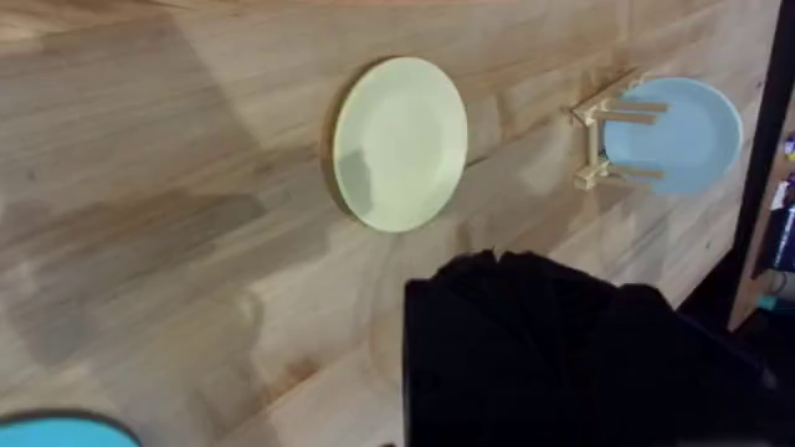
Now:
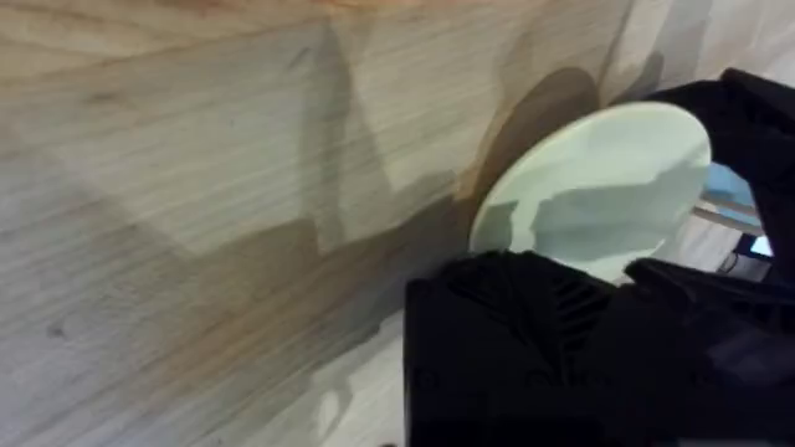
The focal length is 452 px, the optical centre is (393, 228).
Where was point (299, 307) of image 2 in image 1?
[190, 197]
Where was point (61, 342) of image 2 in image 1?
[33, 184]
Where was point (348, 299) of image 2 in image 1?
[229, 200]
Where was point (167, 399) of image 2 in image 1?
[101, 241]
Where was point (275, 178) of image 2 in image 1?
[155, 106]
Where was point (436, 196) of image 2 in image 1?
[289, 134]
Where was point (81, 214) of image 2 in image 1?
[41, 112]
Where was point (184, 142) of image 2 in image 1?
[95, 79]
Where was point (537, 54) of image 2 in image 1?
[353, 39]
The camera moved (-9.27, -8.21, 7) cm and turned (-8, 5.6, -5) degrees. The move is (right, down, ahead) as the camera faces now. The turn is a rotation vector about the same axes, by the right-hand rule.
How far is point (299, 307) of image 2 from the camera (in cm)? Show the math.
Same point in image 1: (190, 197)
Lens distortion: small
Corrected for the turn = (190, 197) rotated by (8, -5.6, 5) degrees = (135, 108)
Disparity in y = 108 − 307 = -199 px
Pixels from centre = 108 − 228 = -120 px
Depth = (focal length × move down − pixels from centre × move ahead) ÷ disparity = (452 × (-8.21) − (-120) × 7) ÷ (-199) = (-3710.92 − (-840)) ÷ (-199) = -2870.92 ÷ (-199) = 14.4 cm
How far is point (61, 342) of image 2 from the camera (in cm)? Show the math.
Same point in image 1: (33, 184)
Lens distortion: small
Corrected for the turn = (33, 184) rotated by (8, -5.6, 5) degrees = (-50, 74)
Disparity in y = 74 − 342 = -268 px
Pixels from centre = 74 − 228 = -154 px
Depth = (focal length × move down − pixels from centre × move ahead) ÷ disparity = (452 × (-8.21) − (-154) × 7) ÷ (-268) = (-3710.92 − (-1078)) ÷ (-268) = -2632.92 ÷ (-268) = 9.8 cm
